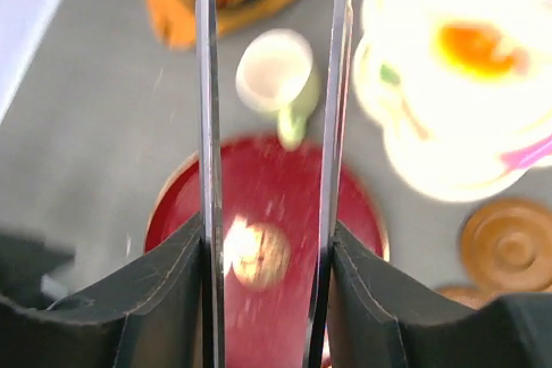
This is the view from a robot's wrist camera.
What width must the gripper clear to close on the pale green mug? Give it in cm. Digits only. 10.8
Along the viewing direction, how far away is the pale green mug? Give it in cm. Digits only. 53.6
